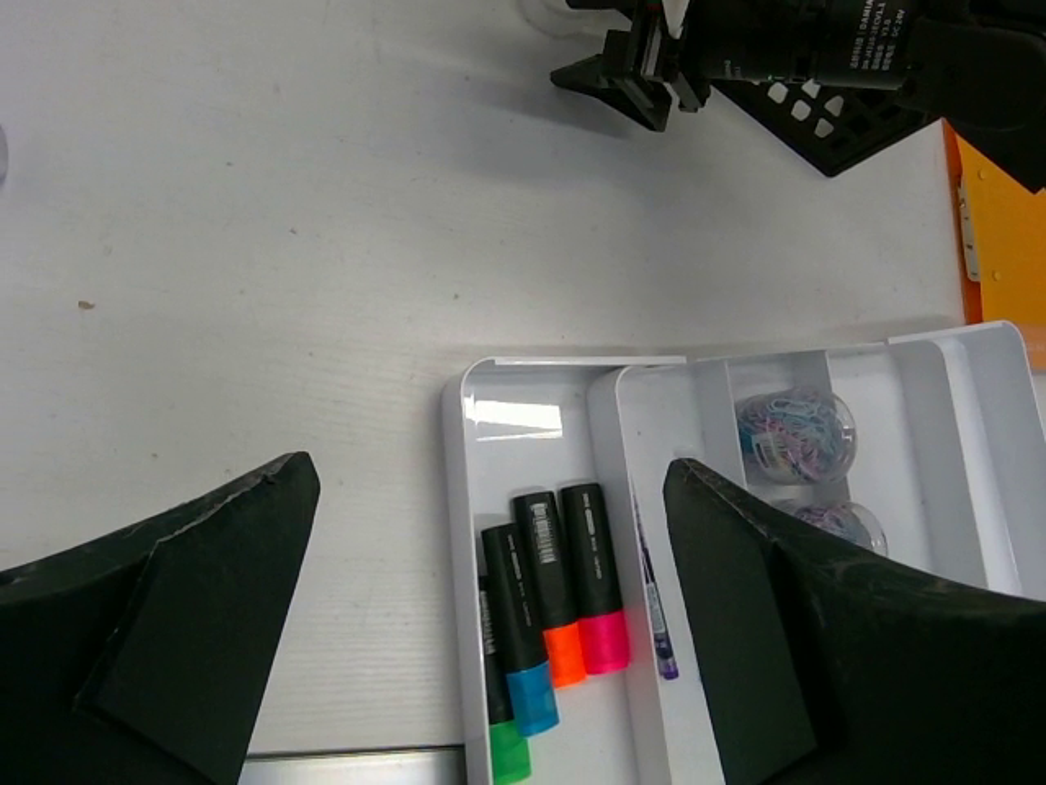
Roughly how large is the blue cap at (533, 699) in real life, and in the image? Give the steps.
Real size ≈ 3.0 cm
Edge pixels: (528, 671), (539, 731)
Apparent size = √((539 - 528)² + (731 - 671)²) = 61 px
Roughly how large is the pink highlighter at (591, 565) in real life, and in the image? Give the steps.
Real size ≈ 10.3 cm
Edge pixels: (579, 487), (609, 672)
Apparent size = √((609 - 579)² + (672 - 487)²) = 187 px
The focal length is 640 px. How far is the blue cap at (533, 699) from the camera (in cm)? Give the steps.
Depth = focal length · real size / apparent size = 640 · 3.0 / 61 = 31.5 cm
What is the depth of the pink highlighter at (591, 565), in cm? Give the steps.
Depth = focal length · real size / apparent size = 640 · 10.3 / 187 = 35.3 cm
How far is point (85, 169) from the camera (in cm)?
31.3
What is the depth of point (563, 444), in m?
0.377
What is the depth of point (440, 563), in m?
0.346
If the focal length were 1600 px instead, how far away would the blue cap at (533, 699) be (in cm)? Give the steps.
Depth = focal length · real size / apparent size = 1600 · 3.0 / 61 = 78.7 cm
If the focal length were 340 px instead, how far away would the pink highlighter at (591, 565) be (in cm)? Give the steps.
Depth = focal length · real size / apparent size = 340 · 10.3 / 187 = 18.7 cm
